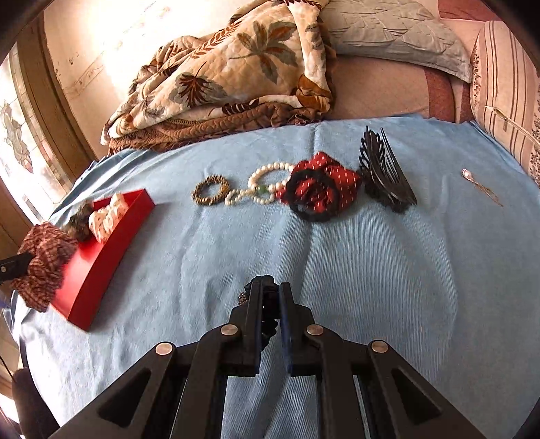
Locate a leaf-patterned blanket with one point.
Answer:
(237, 75)

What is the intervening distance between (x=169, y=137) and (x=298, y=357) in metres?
0.604

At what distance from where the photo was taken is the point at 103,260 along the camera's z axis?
207 millimetres

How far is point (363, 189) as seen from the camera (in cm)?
23.1

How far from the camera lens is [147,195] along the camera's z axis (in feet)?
0.979

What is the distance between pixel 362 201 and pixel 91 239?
446 mm

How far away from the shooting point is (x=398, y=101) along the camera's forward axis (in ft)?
1.211

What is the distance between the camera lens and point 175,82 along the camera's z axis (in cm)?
39.1

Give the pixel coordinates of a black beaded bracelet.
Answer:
(268, 305)

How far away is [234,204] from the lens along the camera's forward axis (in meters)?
0.266

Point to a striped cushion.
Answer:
(505, 92)

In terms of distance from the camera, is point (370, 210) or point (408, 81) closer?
point (370, 210)

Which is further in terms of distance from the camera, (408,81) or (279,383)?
(408,81)

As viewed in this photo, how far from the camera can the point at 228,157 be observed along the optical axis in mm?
369

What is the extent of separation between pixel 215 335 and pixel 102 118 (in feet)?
4.556

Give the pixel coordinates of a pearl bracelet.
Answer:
(268, 183)

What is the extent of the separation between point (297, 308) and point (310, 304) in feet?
0.248

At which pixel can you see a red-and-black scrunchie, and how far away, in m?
[319, 191], 0.211 m

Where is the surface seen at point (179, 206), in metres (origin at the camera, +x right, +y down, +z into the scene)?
(-0.135, -0.021, 0.295)

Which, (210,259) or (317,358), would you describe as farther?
(210,259)

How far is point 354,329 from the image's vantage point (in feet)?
0.426

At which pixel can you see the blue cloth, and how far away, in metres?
(374, 271), 0.159 metres

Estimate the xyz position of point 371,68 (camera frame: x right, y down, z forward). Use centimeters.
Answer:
(22.6, -34.2, 34.1)
